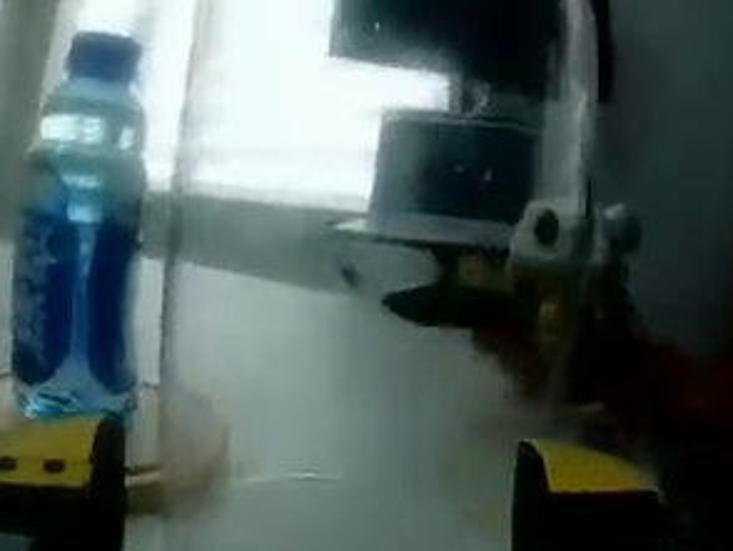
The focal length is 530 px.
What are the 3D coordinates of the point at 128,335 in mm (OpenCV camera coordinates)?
(-127, 35, 264)

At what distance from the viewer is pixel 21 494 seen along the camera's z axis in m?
0.071

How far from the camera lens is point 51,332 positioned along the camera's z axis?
228 mm

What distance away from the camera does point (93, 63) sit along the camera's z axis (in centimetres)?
22.5

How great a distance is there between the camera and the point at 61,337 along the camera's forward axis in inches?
9.06

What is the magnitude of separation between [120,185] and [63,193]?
30 mm

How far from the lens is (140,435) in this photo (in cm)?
26.1

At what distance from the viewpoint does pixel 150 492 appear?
217mm

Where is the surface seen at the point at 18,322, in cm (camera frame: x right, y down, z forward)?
(-17.8, 3.0, 23.0)

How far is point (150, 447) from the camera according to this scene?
25.2cm

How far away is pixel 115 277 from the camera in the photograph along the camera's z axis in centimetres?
24.4

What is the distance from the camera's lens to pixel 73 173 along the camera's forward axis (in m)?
0.218

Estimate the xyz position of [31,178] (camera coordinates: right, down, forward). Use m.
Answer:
(-0.163, -0.043, 0.217)
